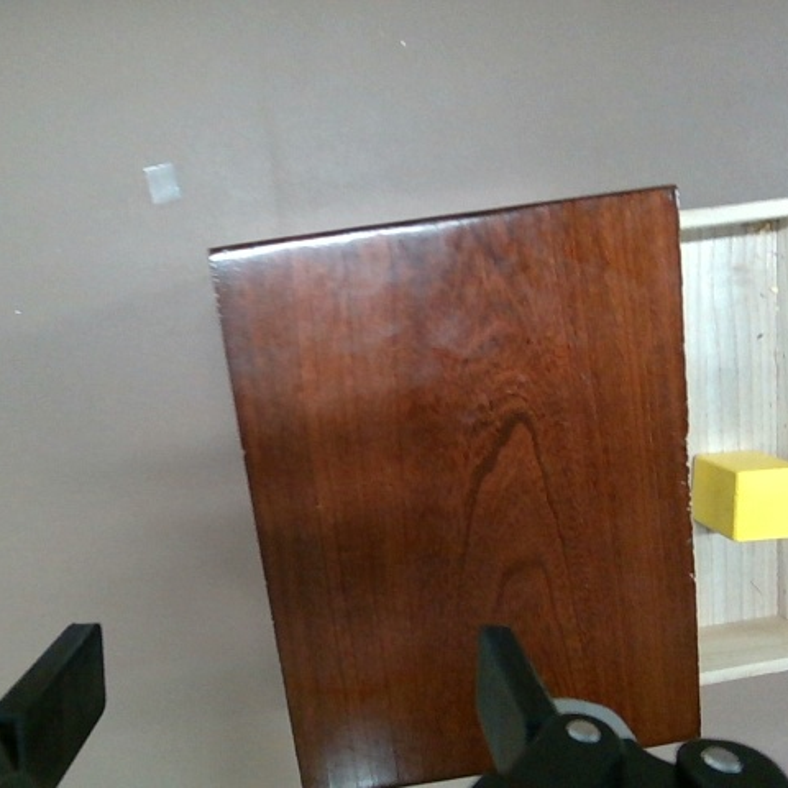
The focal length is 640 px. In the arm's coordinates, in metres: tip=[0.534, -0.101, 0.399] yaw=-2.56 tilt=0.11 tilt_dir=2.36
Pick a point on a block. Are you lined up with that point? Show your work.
Block: pixel (747, 493)
Spot straight below the gripper: (305, 442)
Error right in the image ≈ 0.291 m
Error up in the image ≈ -0.055 m
Image right, in the arm's axes = (cos(yaw), sin(yaw)) = (cos(-2.56), sin(-2.56)) = (-0.836, -0.549)
Image up, in the arm's axes = (-sin(yaw), cos(yaw)) = (0.549, -0.836)
Move = error right * image right + error up * image up = 0.291 * (-0.836, -0.549) + (-0.055) * (0.549, -0.836) = (-0.273, -0.114) m
New position = tip + move = (0.534, -0.101) + (-0.273, -0.114) = (0.261, -0.215) m
Length of the move = sqrt((-0.273)^2 + (-0.114)^2) = 0.296 m
Lined up (within 0.02 m)? 0.296 >= 0.02, so no
